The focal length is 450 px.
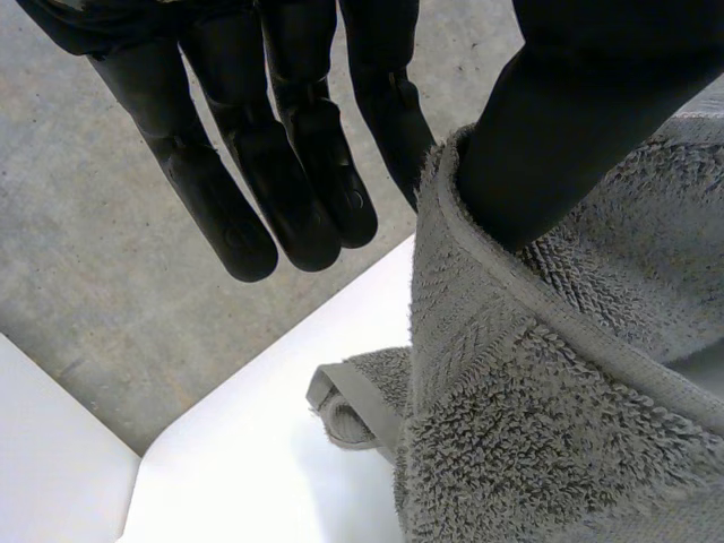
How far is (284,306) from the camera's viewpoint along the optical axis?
0.604 metres

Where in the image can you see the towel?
[543,396]

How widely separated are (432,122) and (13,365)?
59.5 cm

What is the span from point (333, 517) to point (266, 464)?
11.8cm

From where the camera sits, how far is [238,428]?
0.467 metres

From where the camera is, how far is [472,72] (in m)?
0.638

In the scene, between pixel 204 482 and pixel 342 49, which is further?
pixel 342 49

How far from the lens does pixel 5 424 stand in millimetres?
411

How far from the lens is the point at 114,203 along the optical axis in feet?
1.696

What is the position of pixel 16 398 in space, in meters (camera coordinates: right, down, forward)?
(-0.353, 0.126, 0.448)

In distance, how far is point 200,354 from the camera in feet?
1.894

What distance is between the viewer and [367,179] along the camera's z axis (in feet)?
2.014

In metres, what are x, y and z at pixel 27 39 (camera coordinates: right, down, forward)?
(-0.353, -0.249, 0.464)

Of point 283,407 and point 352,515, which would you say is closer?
point 352,515

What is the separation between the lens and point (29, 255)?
499mm

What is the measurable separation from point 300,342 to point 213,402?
136 millimetres

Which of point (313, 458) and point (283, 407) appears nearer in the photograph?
point (313, 458)

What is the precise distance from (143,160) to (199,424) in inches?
12.60
